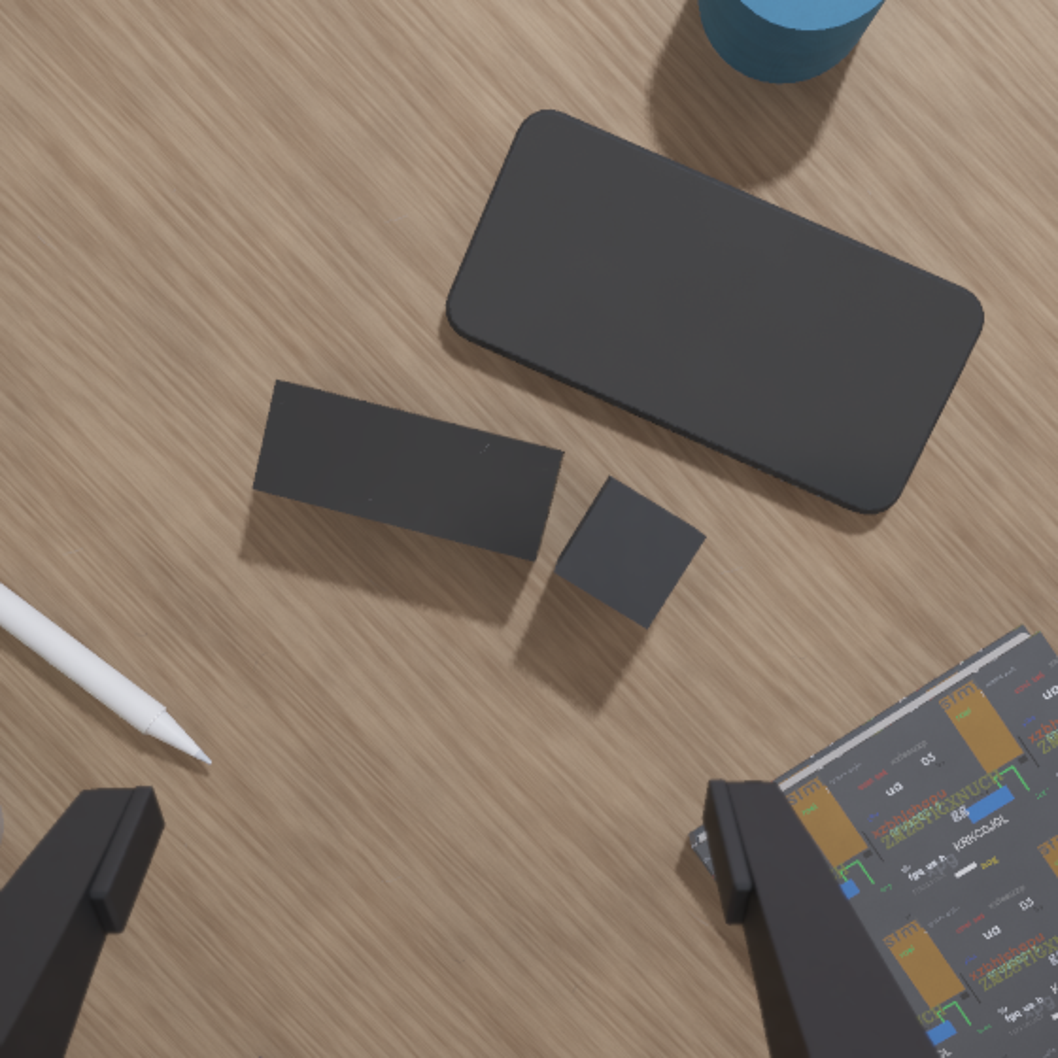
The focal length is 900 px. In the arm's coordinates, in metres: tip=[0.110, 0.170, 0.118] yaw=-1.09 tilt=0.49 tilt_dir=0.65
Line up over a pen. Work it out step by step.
Pen: pixel (93, 673)
Spot straight below the gripper: (525, 589)
Gap right in the picture ≈ -0.142 m
Gap up in the picture ≈ -0.028 m
Picture right, in the arm's axes = (cos(yaw), sin(yaw)) = (cos(-1.09), sin(-1.09)) = (0.462, -0.887)
Picture up, in the arm's axes = (-sin(yaw), cos(yaw)) = (0.887, 0.462)
Move = gap right · picture right + gap up · picture up = -0.142 · (0.462, -0.887) + (-0.028) · (0.887, 0.462) = (-0.090, 0.113) m
Target = tip + move = (0.110, 0.170) + (-0.090, 0.113) = (0.020, 0.283) m
Distance to move = √((-0.090)² + 0.113²) = 0.144 m
Lined up before the move (within 0.02 m)? 0.144 ≥ 0.02, so no
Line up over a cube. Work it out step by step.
Cube: pixel (628, 552)
Spot straight below the gripper: (525, 589)
Gap right in the picture ≈ 0.031 m
Gap up in the picture ≈ 0.016 m
Picture right, in the arm's axes = (cos(yaw), sin(yaw)) = (cos(-1.09), sin(-1.09)) = (0.462, -0.887)
Picture up, in the arm's axes = (-sin(yaw), cos(yaw)) = (0.887, 0.462)
Move = gap right · picture right + gap up · picture up = 0.031 · (0.462, -0.887) + 0.016 · (0.887, 0.462) = (0.029, -0.020) m
Target = tip + move = (0.110, 0.170) + (0.029, -0.020) = (0.139, 0.150) m
Distance to move = √(0.029² + (-0.020)²) = 0.035 m
Lined up before the move (within 0.02 m)? 0.035 ≥ 0.02, so no
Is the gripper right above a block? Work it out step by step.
Block: pixel (407, 469)
Spot straight below the gripper: (525, 589)
Gap right in the picture ≈ -0.034 m
Gap up in the picture ≈ 0.040 m
Picture right, in the arm's axes = (cos(yaw), sin(yaw)) = (cos(-1.09), sin(-1.09)) = (0.462, -0.887)
Picture up, in the arm's axes = (-sin(yaw), cos(yaw)) = (0.887, 0.462)
Move = gap right · picture right + gap up · picture up = -0.034 · (0.462, -0.887) + 0.040 · (0.887, 0.462) = (0.020, 0.049) m
Target = tip + move = (0.110, 0.170) + (0.020, 0.049) = (0.130, 0.219) m
Distance to move = √(0.020² + 0.049²) = 0.053 m
Lined up (within 0.02 m)? 0.053 ≥ 0.02, so no
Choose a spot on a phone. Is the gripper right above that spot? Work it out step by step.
Phone: pixel (713, 312)
Spot straight below the gripper: (525, 589)
Gap right in the picture ≈ 0.058 m
Gap up in the picture ≈ 0.087 m
Picture right, in the arm's axes = (cos(yaw), sin(yaw)) = (cos(-1.09), sin(-1.09)) = (0.462, -0.887)
Picture up, in the arm's axes = (-sin(yaw), cos(yaw)) = (0.887, 0.462)
Move = gap right · picture right + gap up · picture up = 0.058 · (0.462, -0.887) + 0.087 · (0.887, 0.462) = (0.104, -0.011) m
Target = tip + move = (0.110, 0.170) + (0.104, -0.011) = (0.214, 0.159) m
Distance to move = √(0.104² + (-0.011)²) = 0.105 m
Lined up (within 0.02 m)? 0.105 ≥ 0.02, so no
